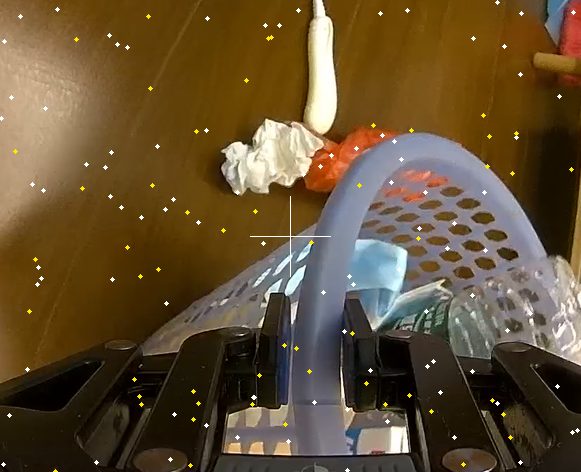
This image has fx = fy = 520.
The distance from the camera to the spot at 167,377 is 80 mm.
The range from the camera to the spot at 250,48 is 370 mm.
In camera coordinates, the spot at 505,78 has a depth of 695 mm.
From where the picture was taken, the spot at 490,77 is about 660 mm away.
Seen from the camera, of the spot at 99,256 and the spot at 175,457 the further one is the spot at 99,256.
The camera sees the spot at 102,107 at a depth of 293 mm.
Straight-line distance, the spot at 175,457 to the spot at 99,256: 256 mm.
